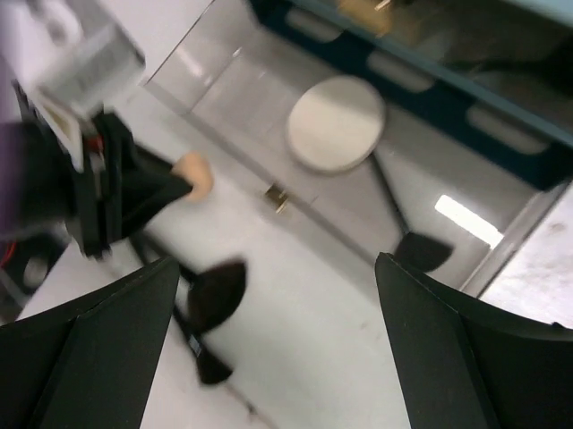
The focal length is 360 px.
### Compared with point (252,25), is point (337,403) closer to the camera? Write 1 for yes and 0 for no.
1

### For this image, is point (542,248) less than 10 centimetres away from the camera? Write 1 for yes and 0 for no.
0

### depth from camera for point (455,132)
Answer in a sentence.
By my estimate, point (455,132) is 31.1 centimetres from the camera.

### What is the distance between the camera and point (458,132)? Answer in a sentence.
From the lens, point (458,132) is about 31.0 centimetres away.

